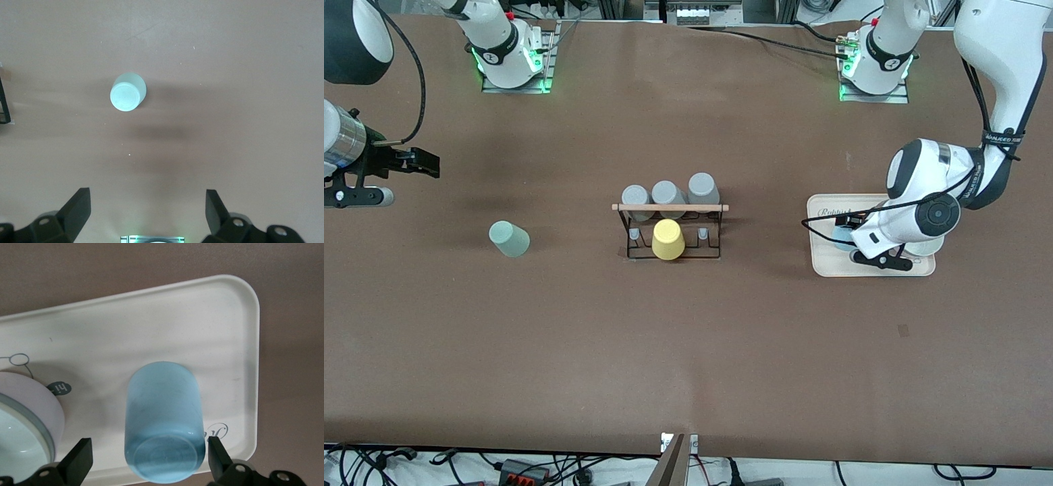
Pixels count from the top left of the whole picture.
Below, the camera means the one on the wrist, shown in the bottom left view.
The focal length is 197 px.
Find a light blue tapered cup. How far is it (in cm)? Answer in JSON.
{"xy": [165, 428], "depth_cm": 12.3}
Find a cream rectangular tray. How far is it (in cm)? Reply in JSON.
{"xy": [223, 329], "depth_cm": 18.1}
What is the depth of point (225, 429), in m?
0.228
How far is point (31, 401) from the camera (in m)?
0.162
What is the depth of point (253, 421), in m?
0.224
